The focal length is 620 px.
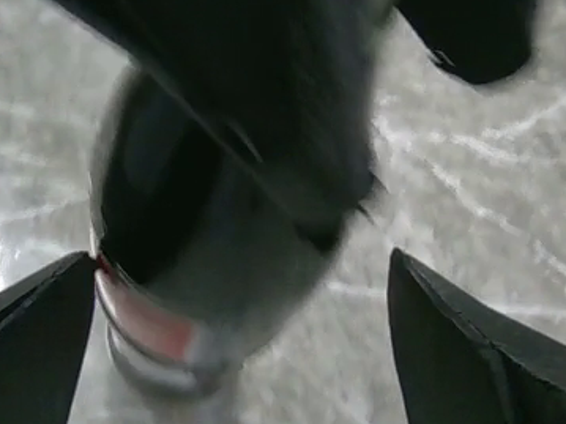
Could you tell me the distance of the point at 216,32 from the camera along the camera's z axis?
0.060 meters

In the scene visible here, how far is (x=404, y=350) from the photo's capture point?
0.438 ft

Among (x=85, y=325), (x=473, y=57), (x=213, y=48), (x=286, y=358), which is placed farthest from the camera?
(x=286, y=358)

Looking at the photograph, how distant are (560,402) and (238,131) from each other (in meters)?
0.044

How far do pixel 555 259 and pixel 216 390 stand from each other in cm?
20.8

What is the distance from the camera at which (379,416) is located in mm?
313

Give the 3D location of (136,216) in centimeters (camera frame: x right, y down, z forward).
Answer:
(-2.7, 0.1, 11.4)

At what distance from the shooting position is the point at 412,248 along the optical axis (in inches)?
13.95

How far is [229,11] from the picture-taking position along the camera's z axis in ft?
0.186

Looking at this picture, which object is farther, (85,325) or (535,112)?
(535,112)

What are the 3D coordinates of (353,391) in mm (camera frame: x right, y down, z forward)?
(35, 90, 316)

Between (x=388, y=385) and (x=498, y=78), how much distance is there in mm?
257

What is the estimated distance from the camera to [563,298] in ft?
1.166

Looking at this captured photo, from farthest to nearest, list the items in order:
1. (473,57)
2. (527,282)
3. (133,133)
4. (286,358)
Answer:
(527,282) → (286,358) → (133,133) → (473,57)

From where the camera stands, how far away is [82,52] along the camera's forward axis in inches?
14.77

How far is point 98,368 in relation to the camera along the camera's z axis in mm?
301

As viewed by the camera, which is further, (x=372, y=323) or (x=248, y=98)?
(x=372, y=323)

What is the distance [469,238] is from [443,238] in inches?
0.60

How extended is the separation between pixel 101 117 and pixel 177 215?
0.271 m

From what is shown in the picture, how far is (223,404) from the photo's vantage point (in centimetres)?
30.4

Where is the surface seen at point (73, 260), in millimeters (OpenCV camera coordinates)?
(-47, 11, 137)

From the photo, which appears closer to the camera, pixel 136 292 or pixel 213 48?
pixel 213 48
